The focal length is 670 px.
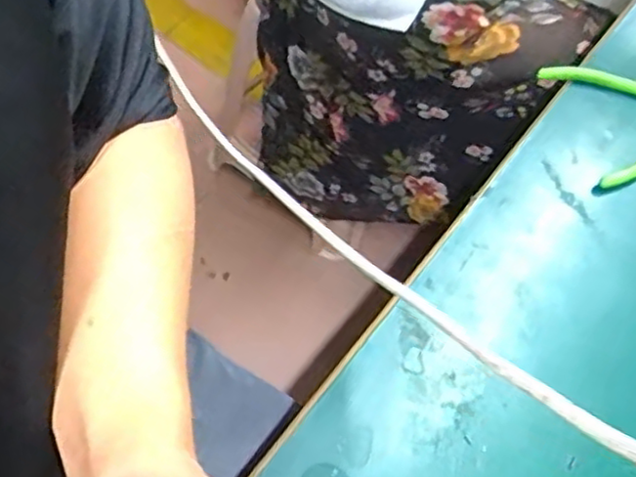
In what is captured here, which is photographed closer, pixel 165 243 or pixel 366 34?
pixel 165 243

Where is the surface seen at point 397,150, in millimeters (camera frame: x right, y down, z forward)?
(114, -127, 961)

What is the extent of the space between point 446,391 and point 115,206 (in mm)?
214

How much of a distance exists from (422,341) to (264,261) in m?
0.785

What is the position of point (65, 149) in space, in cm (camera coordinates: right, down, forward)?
(-9.8, -3.5, 26.1)

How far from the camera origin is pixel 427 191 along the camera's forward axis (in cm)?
101.0

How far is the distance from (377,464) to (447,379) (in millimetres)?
66

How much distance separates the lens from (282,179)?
1110 millimetres

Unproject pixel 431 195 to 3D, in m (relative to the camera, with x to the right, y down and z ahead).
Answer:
(0.172, -0.064, 1.017)

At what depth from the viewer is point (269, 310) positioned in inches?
45.77

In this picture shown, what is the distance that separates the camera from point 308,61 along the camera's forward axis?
0.910 metres

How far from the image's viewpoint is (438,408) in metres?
0.390

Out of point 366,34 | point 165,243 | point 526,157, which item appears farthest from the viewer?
point 366,34

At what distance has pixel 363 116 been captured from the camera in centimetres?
93.4

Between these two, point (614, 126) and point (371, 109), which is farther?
point (371, 109)

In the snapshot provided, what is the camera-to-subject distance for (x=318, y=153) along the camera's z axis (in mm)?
1038

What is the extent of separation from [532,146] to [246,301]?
75.9 centimetres

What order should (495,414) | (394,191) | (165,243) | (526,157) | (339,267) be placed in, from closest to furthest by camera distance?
1. (165,243)
2. (495,414)
3. (526,157)
4. (394,191)
5. (339,267)

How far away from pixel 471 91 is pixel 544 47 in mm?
100

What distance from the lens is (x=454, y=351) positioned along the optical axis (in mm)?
403

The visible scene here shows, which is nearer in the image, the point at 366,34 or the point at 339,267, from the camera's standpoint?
the point at 366,34

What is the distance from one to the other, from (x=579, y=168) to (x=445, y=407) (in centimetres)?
21.7

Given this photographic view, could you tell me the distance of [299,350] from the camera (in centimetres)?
113.5
